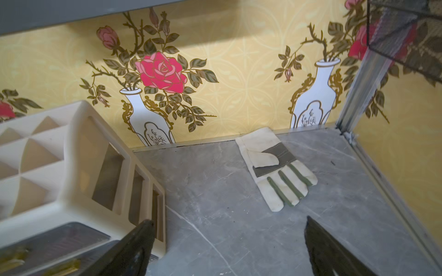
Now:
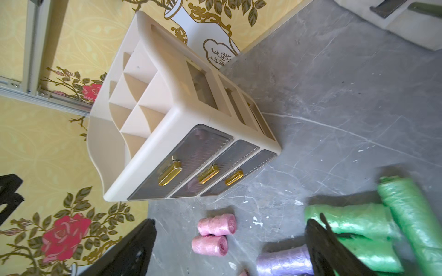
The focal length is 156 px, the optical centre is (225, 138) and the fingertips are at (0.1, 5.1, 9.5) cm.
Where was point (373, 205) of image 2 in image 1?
out of view
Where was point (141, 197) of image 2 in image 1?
out of view
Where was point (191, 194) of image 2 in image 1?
out of view
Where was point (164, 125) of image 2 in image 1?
[33, 214]
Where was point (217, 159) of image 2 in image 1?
[81, 255]
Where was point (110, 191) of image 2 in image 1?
out of view
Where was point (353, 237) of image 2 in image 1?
out of view
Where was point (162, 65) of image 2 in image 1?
[71, 159]
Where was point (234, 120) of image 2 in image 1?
[120, 219]
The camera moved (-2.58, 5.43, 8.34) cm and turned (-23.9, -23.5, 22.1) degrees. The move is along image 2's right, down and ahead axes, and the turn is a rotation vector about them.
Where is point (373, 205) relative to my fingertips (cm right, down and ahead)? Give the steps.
Same point in image 1: out of view, so can't triangulate
Depth by eye ~ 21.6 cm
Right of the camera ~ 20.6 cm
Down from the camera ~ 8.7 cm
From the fingertips = (right, down, depth) - fingertips = (20.6, 8.7, 21.6) - (0.1, 5.1, 9.5) = (20.5, 3.6, 12.1) cm
Is that point where the fingertips would close? no
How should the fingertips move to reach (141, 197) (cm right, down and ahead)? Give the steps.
Same point in image 1: out of view, so can't triangulate
Depth by eye ~ 25.7 cm
Right of the camera ~ -14.0 cm
Down from the camera ~ 9.2 cm
From the fingertips = (right, down, depth) - fingertips = (-14.0, 9.2, 25.7) - (0.1, 5.1, 9.5) = (-14.1, 4.1, 16.2) cm
Is that point where the fingertips would close? no
